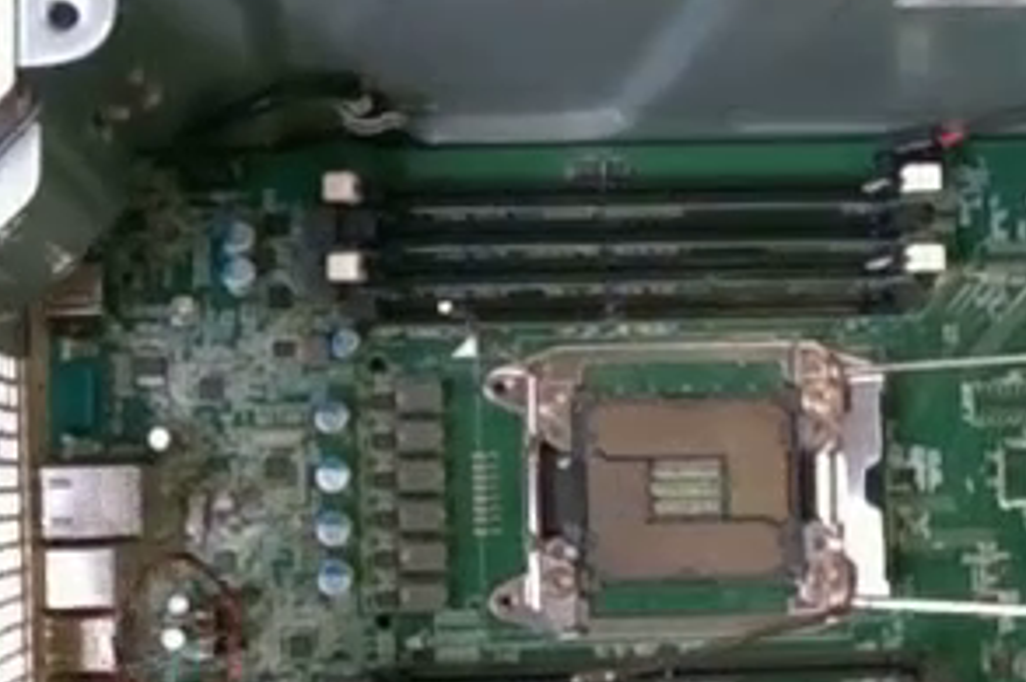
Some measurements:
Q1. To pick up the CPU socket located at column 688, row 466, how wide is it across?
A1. Around 8.6 cm, I'd say.

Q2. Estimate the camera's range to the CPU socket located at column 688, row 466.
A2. Close to 36.0 cm.

